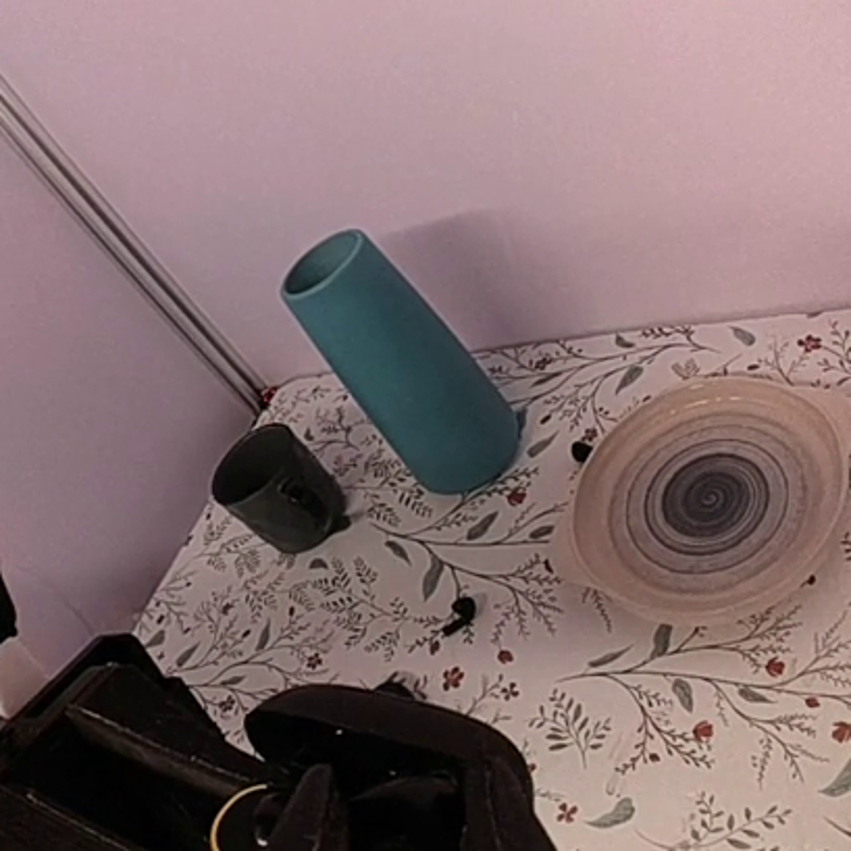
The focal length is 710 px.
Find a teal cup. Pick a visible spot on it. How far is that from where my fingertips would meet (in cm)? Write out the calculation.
Where the fingertips would meet: pixel (405, 789), depth ≈ 9.3 cm
Teal cup: pixel (408, 373), depth ≈ 49.4 cm
Forward = object depth − fingertip depth = 49.4 − 9.3 = 40.1 cm
Right of the fingertips ≈ 0.7 cm
Down from the fingertips ≈ -8.9 cm
Straight-line distance = √(forward² + right² + down²) = √(40.1² + 0.7² + (-8.9)²) = 41.1 cm
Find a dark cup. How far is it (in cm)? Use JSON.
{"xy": [275, 487], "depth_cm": 57.1}
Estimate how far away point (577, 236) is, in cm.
54.1
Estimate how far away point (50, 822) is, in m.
0.118
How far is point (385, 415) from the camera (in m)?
0.520
